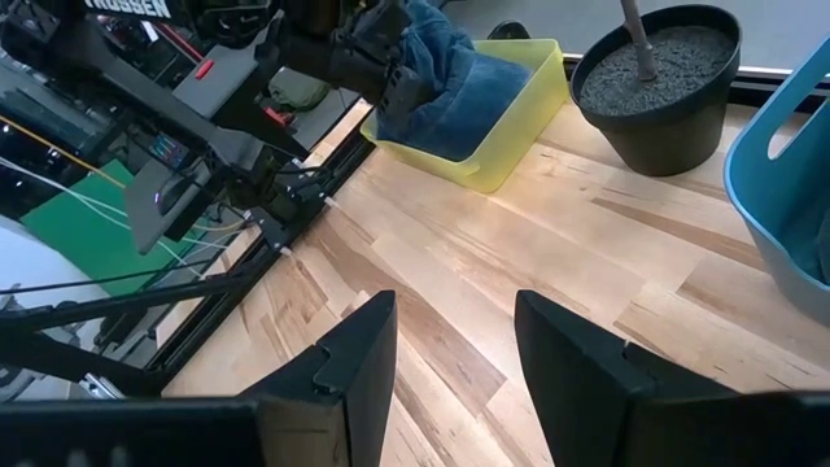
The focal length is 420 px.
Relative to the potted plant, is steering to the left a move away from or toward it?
away from

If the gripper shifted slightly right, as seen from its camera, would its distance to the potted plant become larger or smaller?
smaller

